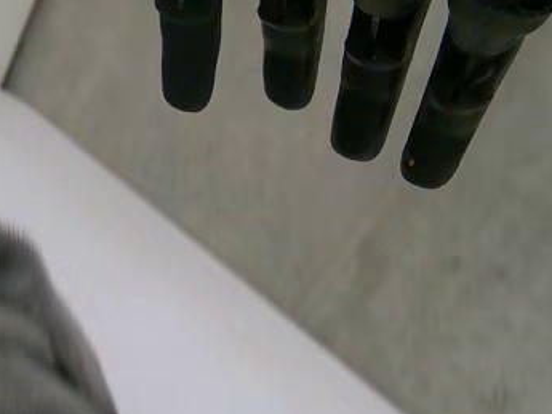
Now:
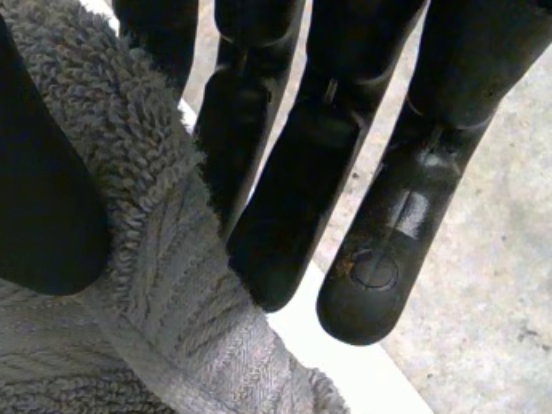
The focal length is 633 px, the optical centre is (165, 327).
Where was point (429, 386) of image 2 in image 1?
out of view
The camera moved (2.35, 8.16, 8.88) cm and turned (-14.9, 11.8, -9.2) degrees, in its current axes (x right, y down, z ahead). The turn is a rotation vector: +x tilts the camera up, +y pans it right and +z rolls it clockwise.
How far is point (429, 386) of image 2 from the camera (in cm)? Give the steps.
Same point in image 1: out of view, so can't triangulate
Depth by eye ≈ 58.4 cm
